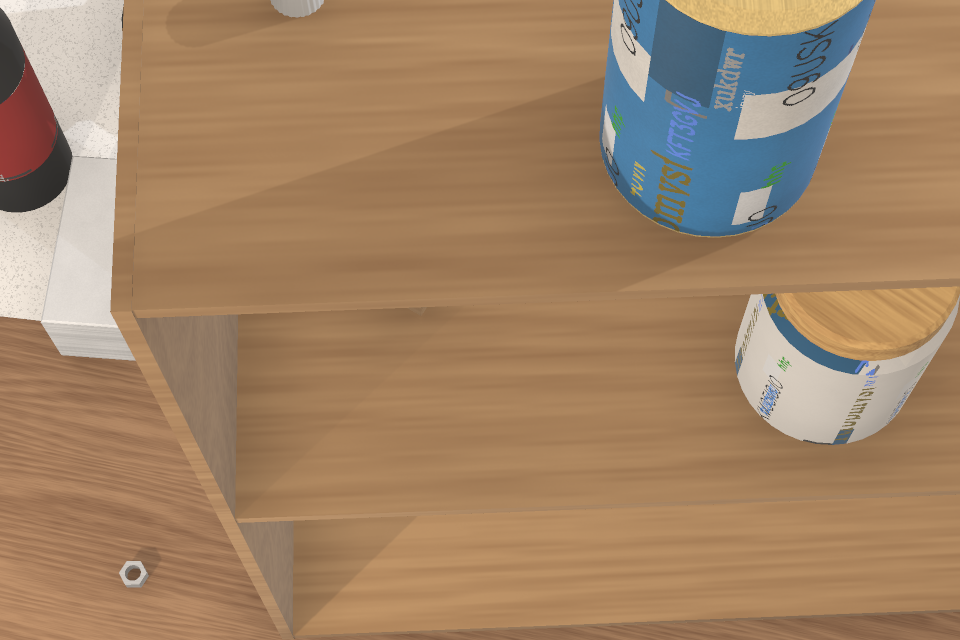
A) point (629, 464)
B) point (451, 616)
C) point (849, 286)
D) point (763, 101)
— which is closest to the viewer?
point (763, 101)

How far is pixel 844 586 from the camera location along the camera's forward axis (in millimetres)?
942

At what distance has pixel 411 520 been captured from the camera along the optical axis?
0.96 meters

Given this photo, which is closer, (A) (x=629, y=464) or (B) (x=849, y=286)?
(B) (x=849, y=286)

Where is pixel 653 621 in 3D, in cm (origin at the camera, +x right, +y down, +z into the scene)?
(9.1, 15.8, 93.6)

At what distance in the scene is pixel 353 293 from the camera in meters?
0.53

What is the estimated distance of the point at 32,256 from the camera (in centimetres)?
102.6

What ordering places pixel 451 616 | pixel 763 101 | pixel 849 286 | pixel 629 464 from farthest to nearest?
pixel 451 616, pixel 629 464, pixel 849 286, pixel 763 101

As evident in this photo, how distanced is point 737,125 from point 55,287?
58.1 cm

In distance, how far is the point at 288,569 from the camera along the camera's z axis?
0.93m

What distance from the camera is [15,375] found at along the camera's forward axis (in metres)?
1.00

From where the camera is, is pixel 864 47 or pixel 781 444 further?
pixel 781 444

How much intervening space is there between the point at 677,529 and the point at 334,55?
468mm

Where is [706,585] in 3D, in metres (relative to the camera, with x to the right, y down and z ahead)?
(0.120, 0.140, 0.943)

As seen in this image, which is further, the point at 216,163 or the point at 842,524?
the point at 842,524

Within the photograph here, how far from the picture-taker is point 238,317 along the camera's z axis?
764 mm

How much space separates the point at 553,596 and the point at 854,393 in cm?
30.8

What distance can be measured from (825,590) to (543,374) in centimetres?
27.2

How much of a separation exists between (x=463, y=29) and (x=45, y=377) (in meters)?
0.51

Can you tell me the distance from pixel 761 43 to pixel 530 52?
0.464 ft

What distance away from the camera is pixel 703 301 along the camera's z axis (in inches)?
30.09

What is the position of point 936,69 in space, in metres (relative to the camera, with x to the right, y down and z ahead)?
(0.141, -0.077, 0.553)

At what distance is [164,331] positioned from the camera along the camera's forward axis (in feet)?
1.90
